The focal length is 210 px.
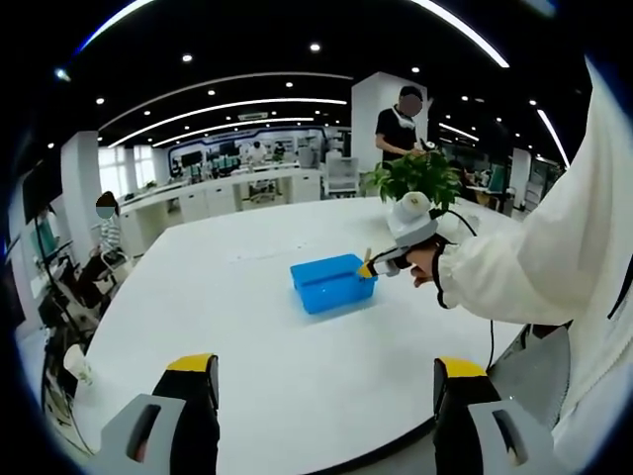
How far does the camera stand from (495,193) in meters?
1.271

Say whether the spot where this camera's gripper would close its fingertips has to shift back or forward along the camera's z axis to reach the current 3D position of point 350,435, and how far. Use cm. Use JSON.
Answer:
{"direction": "forward", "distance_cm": 8.3}

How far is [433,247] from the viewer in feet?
0.960

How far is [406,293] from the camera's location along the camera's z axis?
1.519 feet

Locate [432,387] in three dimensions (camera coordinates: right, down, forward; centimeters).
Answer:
(16.2, 20.3, 25.1)

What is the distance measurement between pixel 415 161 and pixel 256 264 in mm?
647

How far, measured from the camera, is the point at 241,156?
4.757 m

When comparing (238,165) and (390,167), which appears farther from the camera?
(238,165)

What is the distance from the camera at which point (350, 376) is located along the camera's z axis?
0.287 m

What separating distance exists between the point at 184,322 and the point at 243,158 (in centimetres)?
554.5

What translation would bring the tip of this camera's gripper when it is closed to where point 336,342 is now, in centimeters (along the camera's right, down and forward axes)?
(1.0, 9.2, 23.1)

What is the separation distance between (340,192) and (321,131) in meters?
3.491

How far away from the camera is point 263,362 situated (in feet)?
1.000

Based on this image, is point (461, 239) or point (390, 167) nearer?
point (461, 239)

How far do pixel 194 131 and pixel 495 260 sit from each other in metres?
6.627

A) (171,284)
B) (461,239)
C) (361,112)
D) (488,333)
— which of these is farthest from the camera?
(361,112)

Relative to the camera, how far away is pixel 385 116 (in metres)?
1.409

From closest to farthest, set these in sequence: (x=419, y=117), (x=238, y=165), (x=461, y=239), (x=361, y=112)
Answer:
(x=461, y=239) → (x=419, y=117) → (x=361, y=112) → (x=238, y=165)

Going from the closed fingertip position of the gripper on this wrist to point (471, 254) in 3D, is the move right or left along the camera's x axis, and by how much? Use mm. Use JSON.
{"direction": "right", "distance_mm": 181}

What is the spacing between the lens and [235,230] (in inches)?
32.62

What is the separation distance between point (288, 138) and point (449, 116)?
4213mm

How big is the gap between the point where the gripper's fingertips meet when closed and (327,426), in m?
0.194

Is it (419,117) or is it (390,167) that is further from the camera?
(419,117)

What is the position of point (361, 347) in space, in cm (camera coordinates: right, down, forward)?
(5.7, 15.7, 33.7)

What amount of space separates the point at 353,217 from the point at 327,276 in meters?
0.503

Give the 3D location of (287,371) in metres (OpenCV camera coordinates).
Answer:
(-0.066, 0.182, 0.293)

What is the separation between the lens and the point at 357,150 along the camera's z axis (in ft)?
11.153
